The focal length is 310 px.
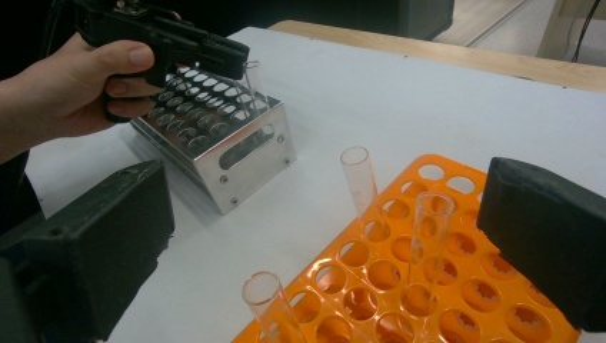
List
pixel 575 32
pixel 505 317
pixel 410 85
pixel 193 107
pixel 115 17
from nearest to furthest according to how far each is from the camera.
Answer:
pixel 505 317
pixel 115 17
pixel 193 107
pixel 410 85
pixel 575 32

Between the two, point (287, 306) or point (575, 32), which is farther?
point (575, 32)

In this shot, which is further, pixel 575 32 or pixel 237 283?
pixel 575 32

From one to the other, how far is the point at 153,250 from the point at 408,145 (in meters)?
0.298

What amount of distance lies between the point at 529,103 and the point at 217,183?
0.344 m

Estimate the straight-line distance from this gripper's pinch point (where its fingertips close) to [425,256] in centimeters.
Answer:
6.6

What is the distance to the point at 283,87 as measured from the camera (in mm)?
469

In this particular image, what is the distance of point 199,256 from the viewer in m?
0.274

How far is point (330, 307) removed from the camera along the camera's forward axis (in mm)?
173

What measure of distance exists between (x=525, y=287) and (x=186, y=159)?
0.256 m

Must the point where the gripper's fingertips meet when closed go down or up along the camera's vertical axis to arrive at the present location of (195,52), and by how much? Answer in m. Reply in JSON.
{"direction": "up", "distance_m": 0.107}

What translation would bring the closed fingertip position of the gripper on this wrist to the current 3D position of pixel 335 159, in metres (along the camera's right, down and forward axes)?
(0.026, -0.019, 0.221)

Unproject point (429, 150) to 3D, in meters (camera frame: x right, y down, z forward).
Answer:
(0.130, -0.021, 0.317)

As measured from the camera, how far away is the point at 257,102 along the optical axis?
0.985ft

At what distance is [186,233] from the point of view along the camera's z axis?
11.65 inches

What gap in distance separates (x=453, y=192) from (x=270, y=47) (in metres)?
0.484

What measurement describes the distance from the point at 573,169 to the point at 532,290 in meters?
0.170

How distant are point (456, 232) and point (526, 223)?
0.128m

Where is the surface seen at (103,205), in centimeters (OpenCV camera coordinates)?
(-4.0, 0.7, 6.2)

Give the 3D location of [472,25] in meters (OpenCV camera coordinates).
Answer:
(1.103, -0.951, 2.003)

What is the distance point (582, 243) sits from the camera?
62 mm

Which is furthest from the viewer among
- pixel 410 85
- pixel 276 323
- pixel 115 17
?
pixel 410 85

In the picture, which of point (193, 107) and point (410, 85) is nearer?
point (193, 107)

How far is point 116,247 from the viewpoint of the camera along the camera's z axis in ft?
0.207

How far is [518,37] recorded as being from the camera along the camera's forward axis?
1787mm

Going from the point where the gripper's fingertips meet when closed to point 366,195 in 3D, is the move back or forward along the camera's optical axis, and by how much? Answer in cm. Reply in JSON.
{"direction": "forward", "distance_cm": 6.1}

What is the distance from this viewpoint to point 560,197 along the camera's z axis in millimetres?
65
